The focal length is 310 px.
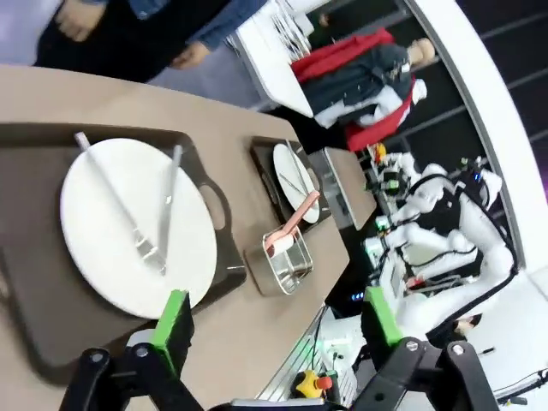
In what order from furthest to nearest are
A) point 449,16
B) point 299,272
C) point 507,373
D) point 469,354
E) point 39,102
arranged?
point 449,16
point 507,373
point 299,272
point 39,102
point 469,354

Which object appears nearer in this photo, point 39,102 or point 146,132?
point 39,102

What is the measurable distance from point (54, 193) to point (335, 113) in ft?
6.061

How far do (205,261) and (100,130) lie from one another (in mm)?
248

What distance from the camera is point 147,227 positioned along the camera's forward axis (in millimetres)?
401

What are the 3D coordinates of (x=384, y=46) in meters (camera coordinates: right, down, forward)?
(0.692, -1.014, 1.658)

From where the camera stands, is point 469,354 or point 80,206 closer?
point 469,354

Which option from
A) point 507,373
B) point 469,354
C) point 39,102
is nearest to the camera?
point 469,354

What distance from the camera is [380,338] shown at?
0.119m

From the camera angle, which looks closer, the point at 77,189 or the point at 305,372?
the point at 77,189

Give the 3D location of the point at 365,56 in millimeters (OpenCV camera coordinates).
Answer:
(574, -956, 1722)

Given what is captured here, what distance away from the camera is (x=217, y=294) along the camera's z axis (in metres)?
0.466

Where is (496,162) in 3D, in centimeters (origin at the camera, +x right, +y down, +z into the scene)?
(314.9, -67.9, 356.5)

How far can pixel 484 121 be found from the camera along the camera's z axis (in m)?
3.511

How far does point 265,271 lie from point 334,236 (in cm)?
58.5

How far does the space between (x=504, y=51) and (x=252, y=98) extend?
3716mm

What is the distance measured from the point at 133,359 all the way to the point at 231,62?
3.200 m

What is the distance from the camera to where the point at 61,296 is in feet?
0.884

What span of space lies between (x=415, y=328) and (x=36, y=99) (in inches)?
40.69

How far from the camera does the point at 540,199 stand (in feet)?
10.639

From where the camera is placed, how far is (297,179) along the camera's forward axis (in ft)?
3.250

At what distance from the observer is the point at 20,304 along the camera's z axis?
0.737 ft

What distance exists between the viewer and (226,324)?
478mm
